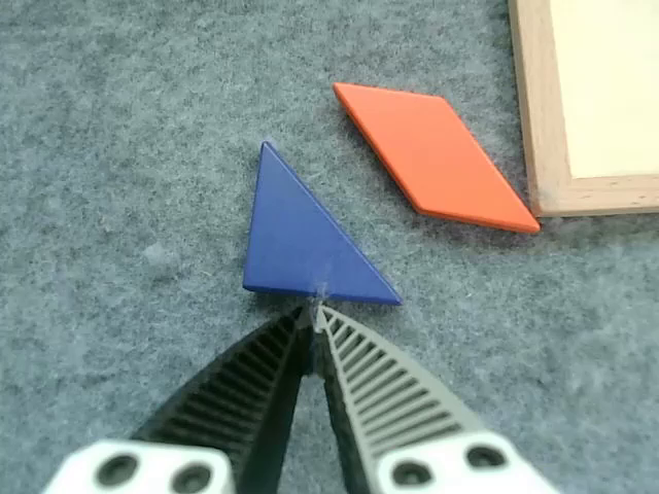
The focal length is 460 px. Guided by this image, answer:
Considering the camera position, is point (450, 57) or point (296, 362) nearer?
point (296, 362)

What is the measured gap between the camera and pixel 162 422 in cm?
8.4

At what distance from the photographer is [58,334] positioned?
146mm

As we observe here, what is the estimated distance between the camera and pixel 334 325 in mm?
118

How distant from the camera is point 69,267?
0.150m

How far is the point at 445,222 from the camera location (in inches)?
5.52

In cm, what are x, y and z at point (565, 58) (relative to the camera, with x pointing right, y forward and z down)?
(7.2, 14.2, -5.8)

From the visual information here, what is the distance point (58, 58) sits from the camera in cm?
16.4

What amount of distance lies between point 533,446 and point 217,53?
0.509ft

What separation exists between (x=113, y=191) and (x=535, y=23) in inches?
5.62

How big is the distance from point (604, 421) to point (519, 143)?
0.082m

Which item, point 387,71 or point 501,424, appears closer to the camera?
point 501,424

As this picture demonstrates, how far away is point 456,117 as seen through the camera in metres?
0.135

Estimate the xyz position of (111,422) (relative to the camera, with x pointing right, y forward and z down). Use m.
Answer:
(-0.065, 0.140, 0.052)

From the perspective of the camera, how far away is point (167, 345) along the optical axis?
0.142 meters

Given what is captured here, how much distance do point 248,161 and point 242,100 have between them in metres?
0.021

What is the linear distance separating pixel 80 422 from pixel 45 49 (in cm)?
12.8

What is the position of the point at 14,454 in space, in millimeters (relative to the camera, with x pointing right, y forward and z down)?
(-96, 141, 63)

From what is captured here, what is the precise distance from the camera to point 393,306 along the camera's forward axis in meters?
0.138

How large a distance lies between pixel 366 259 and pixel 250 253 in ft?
0.109

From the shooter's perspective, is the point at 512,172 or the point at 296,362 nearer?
the point at 296,362
